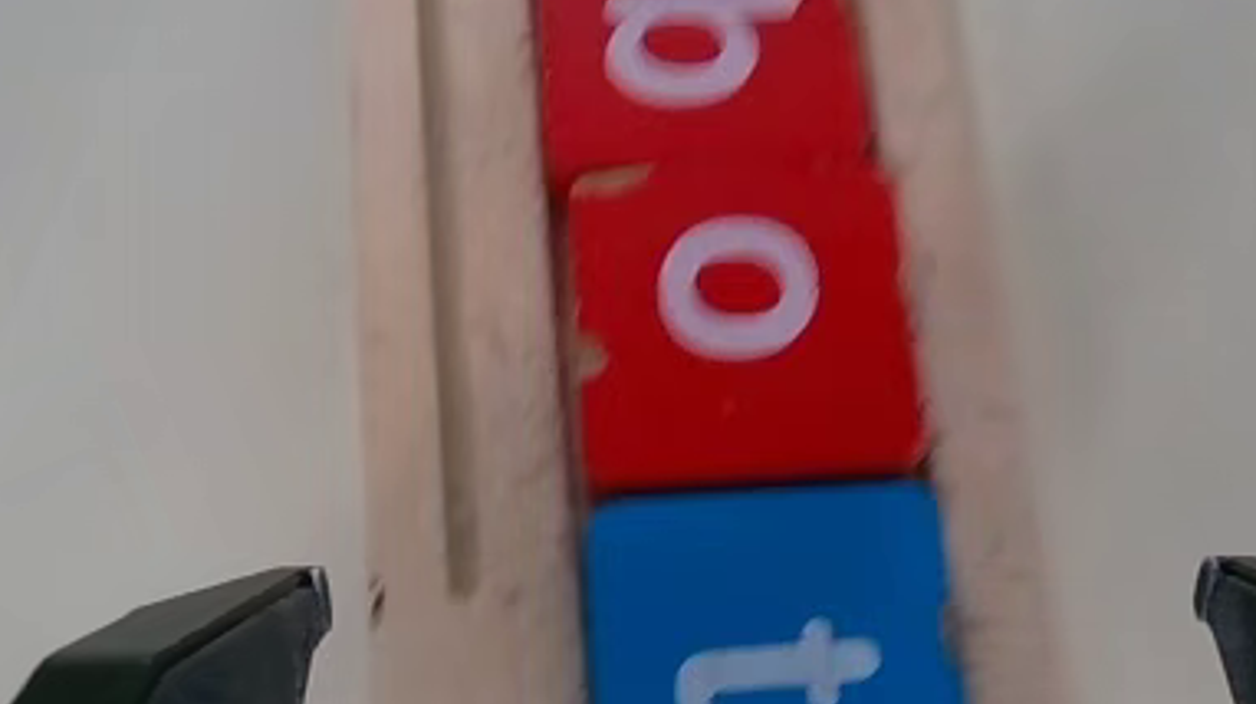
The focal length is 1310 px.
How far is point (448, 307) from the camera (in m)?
0.12
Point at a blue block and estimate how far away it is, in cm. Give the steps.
Pixel: (774, 682)
Edges: (592, 696), (955, 663)
Apparent size = sqrt((955 - 592)^2 + (696 - 663)^2) = 364 px
Actual size: about 3.0 cm
Distance from the camera = focal length * actual size / apparent size = 1310 * 3.0 / 364 = 10.8 cm
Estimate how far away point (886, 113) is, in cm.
12.7
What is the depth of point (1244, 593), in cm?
9.8
